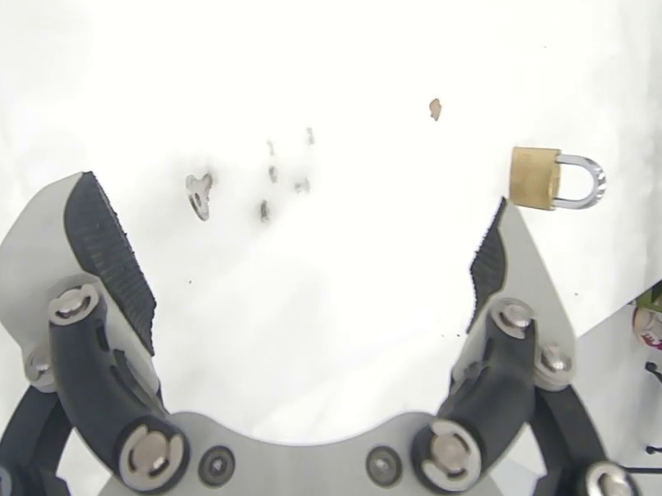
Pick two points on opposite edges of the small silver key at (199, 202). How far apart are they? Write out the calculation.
True span ≈ 2.0 cm
Edges: (199, 177), (199, 219)
Span in the image = 219 − 177 = 42 px
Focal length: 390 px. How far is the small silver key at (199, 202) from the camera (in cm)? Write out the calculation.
Depth = focal length × true span / span in the image = 390 × 2.0 / 42 = 18.6 cm
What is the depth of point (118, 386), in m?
0.071
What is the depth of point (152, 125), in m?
0.170
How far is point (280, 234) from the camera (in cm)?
21.0
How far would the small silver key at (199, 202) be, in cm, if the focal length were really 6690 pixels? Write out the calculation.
Depth = focal length × true span / span in the image = 6690 × 2.0 / 42 = 318.6 cm
